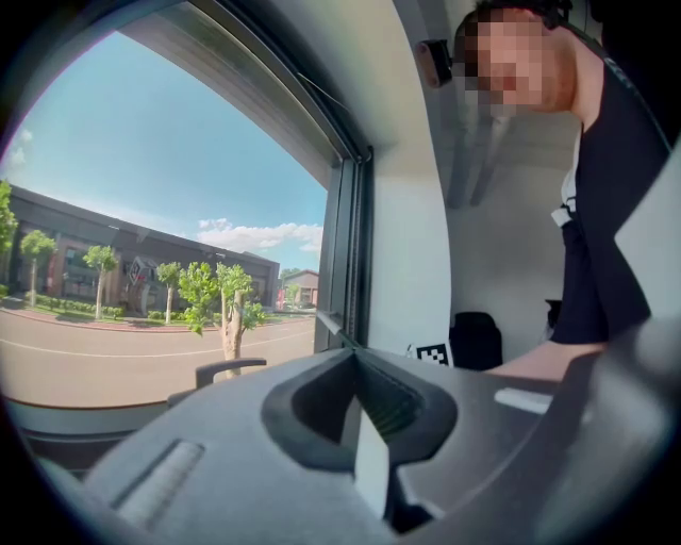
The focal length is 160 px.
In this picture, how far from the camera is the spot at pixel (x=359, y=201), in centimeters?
About 53.4 cm.
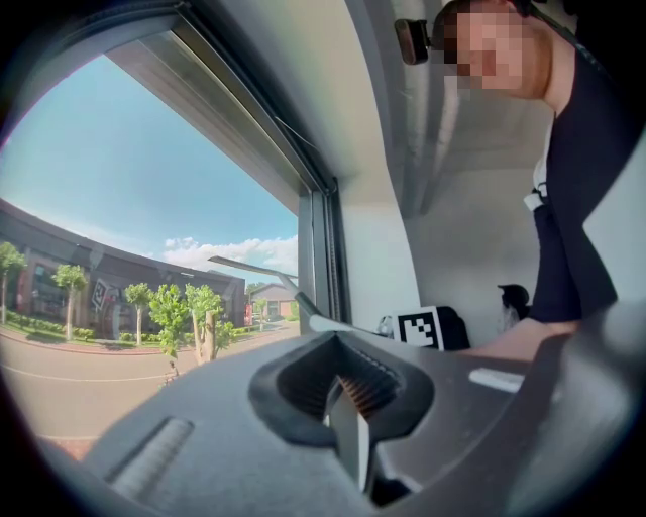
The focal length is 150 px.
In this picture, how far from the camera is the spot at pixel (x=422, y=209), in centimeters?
About 128.9 cm.
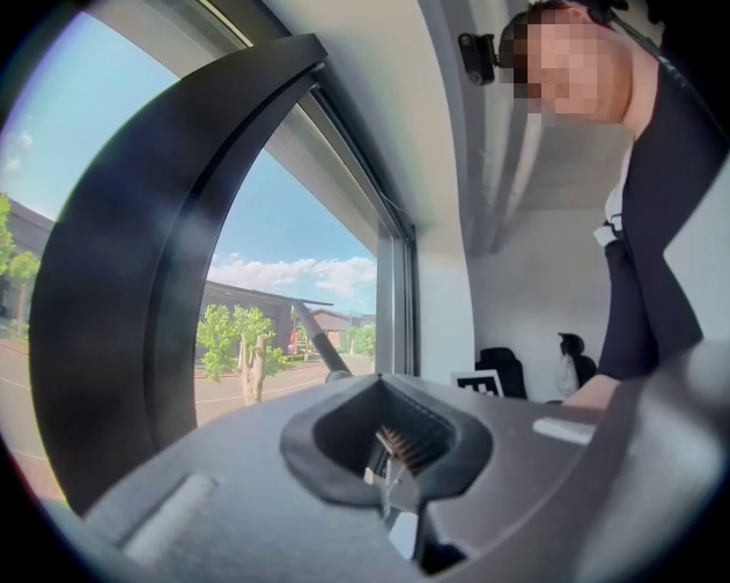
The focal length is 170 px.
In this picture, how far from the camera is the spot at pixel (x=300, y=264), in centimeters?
About 48.3 cm.
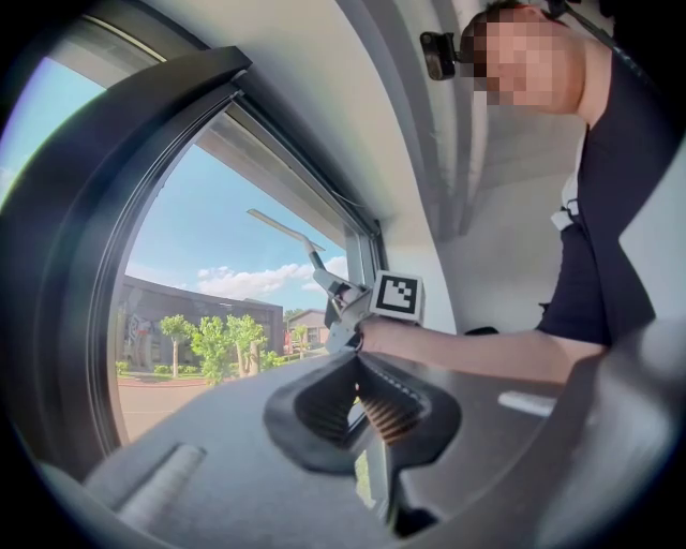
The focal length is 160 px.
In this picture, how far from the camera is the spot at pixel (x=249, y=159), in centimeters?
About 36.2 cm.
